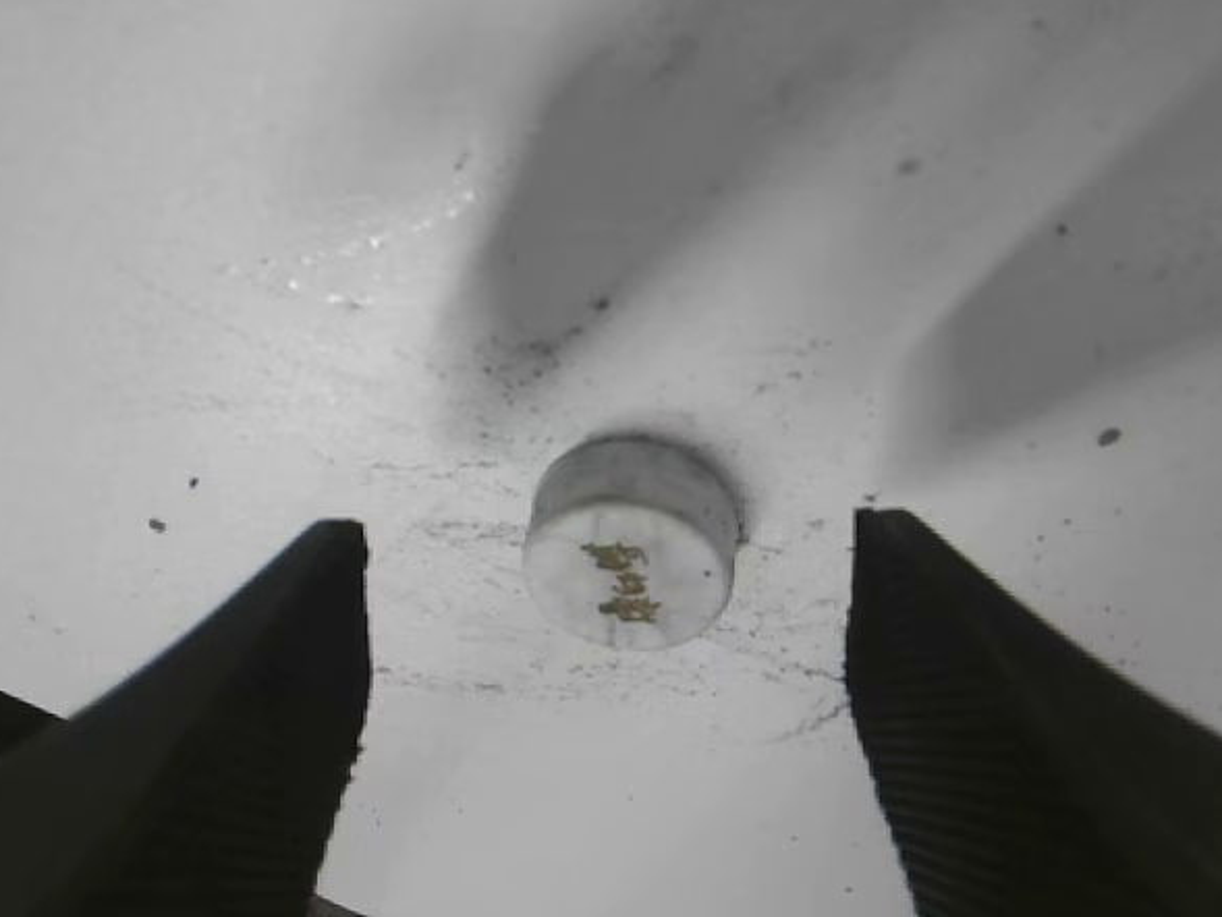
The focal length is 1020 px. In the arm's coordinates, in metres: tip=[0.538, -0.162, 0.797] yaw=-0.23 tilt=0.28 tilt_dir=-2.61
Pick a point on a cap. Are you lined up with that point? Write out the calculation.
Cap: pixel (635, 540)
Spot straight below the gripper: (628, 525)
Error right in the picture ~ 0.001 m
Error up in the picture ~ -0.002 m
Picture right, in the arm's axes = (cos(yaw), sin(yaw)) = (cos(-0.23), sin(-0.23)) = (0.974, -0.228)
Picture up, in the arm's axes = (-sin(yaw), cos(yaw)) = (0.228, 0.974)
Move = error right * picture right + error up * picture up = 0.001 * (0.974, -0.228) + (-0.002) * (0.228, 0.974) = (0.001, -0.002) m
Target = tip + move = (0.538, -0.162) + (0.001, -0.002) = (0.539, -0.164) m
Distance to move = sqrt(0.001**2 + (-0.002)**2) = 0.002 m
Lined up (within 0.02 m)? 0.002 < 0.02, so yes
